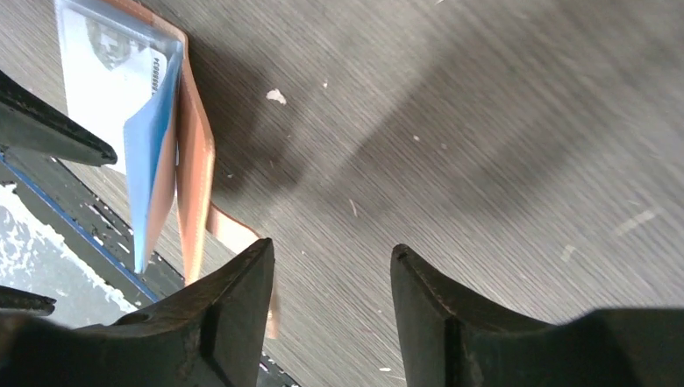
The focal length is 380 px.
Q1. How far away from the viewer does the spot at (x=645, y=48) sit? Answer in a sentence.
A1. The camera is separated from the spot at (x=645, y=48) by 4.4 inches.

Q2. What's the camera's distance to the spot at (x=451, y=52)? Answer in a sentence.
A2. Seen from the camera, the spot at (x=451, y=52) lies at a depth of 5.4 inches.

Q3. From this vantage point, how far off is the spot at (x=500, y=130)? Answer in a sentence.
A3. The depth at the spot at (x=500, y=130) is 5.6 inches.

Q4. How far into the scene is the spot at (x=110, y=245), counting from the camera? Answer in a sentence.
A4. From where the picture was taken, the spot at (x=110, y=245) is about 12.9 inches away.

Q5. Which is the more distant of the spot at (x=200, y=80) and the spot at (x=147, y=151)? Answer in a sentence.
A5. Between the spot at (x=200, y=80) and the spot at (x=147, y=151), the one lying at greater depth is the spot at (x=200, y=80).

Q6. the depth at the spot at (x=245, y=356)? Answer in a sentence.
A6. In camera coordinates, the spot at (x=245, y=356) has a depth of 4.1 inches.

